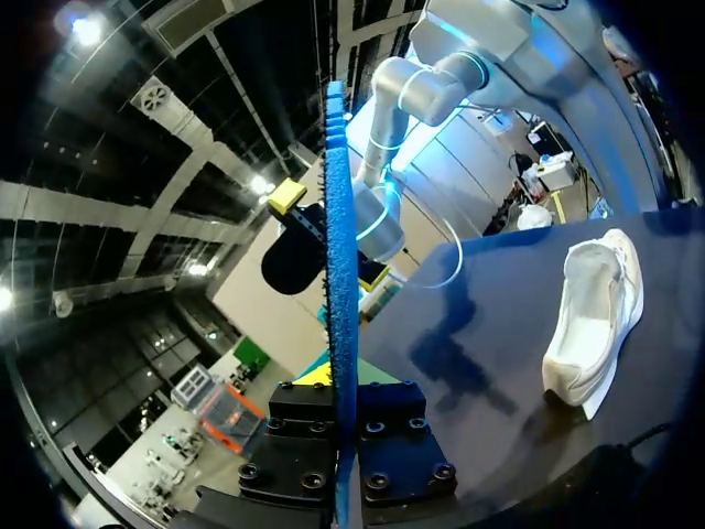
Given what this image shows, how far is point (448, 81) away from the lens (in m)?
0.34

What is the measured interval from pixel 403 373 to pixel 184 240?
25.078ft

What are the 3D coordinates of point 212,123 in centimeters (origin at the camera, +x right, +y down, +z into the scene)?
(-308.5, -324.8, 375.3)

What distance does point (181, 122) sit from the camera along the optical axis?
2.98 m

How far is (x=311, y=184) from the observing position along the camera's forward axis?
221.9 centimetres

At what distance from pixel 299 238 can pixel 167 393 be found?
7716 mm

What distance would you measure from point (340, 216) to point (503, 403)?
37.5 cm

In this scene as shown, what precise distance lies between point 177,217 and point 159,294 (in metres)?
3.73

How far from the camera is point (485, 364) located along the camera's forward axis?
35.5 cm

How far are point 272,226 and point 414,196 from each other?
1496 mm

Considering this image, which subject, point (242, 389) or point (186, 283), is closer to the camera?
point (242, 389)

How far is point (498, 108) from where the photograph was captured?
0.47m

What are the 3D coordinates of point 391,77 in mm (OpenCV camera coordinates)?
(86, -402, 359)

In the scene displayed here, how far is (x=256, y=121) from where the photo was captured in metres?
4.60

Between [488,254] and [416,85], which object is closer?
[416,85]

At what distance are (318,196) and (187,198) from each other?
16.355 feet

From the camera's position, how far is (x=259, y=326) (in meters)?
2.54

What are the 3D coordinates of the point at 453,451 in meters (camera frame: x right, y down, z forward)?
(0.160, 0.283, 0.254)

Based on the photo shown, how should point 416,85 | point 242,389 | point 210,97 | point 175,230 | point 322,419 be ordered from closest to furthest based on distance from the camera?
point 322,419
point 416,85
point 210,97
point 175,230
point 242,389

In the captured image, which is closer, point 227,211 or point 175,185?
point 175,185

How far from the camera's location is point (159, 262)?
538.1cm

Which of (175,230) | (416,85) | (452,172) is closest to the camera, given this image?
(416,85)

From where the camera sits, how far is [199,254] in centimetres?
684.6
